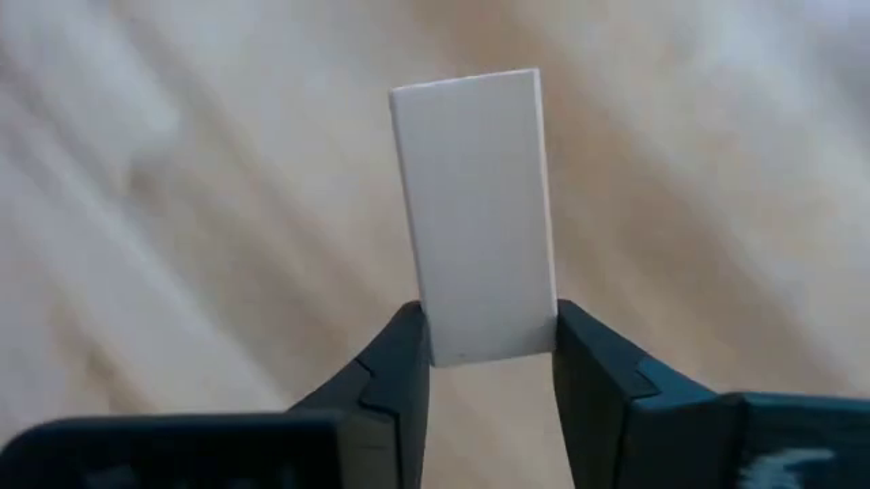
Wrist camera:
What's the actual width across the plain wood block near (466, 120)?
3.0 centimeters

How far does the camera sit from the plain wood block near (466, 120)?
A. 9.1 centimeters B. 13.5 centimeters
A

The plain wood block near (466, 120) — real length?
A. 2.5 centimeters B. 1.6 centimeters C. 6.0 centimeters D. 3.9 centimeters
C

